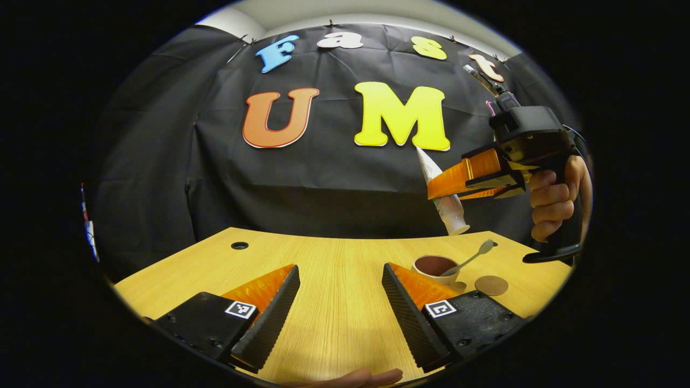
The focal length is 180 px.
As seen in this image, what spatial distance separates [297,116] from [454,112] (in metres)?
0.58

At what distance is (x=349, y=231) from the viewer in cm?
55.8

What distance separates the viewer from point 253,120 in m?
0.52

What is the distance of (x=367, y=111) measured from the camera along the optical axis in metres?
0.51

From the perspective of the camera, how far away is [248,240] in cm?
44.8

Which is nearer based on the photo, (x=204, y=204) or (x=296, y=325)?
(x=296, y=325)

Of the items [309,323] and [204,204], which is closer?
[309,323]

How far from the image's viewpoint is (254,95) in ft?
1.68

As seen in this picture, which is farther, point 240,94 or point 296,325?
point 240,94

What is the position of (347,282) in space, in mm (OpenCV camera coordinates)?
(10, 185, 297)

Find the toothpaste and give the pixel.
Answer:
(444,200)

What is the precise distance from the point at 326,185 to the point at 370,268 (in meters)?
0.31

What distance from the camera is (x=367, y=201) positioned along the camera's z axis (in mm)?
534

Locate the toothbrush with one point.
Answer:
[470, 258]

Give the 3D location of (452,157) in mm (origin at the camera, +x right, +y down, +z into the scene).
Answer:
(374, -157, 492)

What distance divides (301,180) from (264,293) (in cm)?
47.4

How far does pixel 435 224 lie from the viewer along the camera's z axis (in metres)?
0.54

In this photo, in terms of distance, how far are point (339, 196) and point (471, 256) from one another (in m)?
0.46

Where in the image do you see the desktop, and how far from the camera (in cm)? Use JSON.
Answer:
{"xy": [334, 258], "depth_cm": 39.4}

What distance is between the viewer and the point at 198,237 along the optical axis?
20.89 inches

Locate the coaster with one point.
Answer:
[491,285]

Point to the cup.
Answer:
(434, 268)
